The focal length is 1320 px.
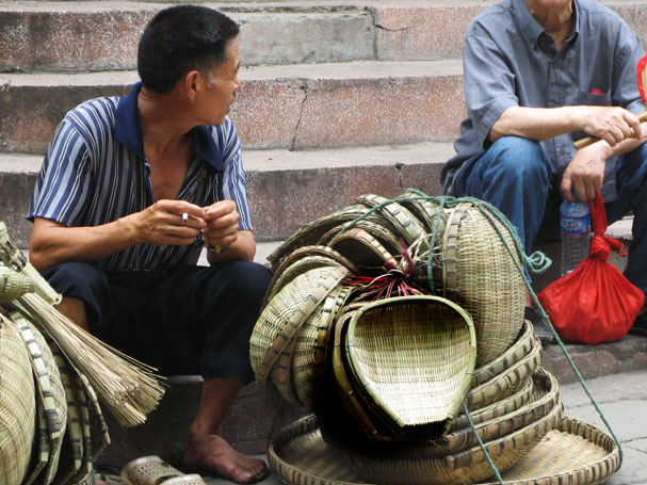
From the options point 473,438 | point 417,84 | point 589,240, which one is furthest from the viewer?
point 417,84

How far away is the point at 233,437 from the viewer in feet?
12.7

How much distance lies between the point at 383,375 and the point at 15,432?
3.09 feet

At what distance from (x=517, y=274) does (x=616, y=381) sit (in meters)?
1.17

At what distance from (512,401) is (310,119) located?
6.75 ft

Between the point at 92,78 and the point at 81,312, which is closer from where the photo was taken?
the point at 81,312

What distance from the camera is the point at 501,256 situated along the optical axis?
3429 millimetres

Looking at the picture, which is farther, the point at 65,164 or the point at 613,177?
the point at 613,177

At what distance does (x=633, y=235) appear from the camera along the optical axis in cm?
442

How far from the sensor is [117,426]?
12.2 feet

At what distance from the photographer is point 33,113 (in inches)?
190

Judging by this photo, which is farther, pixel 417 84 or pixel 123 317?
pixel 417 84

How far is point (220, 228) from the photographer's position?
3.49 m

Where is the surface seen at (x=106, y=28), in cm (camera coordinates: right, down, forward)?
(-86, -85, 517)

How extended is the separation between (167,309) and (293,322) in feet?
1.64

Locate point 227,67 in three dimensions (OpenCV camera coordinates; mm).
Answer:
(-256, -467, 3510)

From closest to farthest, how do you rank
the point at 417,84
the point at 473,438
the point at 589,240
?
the point at 473,438
the point at 589,240
the point at 417,84

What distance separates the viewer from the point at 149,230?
339cm

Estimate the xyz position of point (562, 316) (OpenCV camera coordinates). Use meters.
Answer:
(0.78, 0.24, 4.33)

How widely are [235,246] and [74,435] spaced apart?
0.73m

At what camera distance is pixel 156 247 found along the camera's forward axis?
368 centimetres

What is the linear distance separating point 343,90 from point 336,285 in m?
1.97

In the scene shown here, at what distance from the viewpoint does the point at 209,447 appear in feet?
11.9
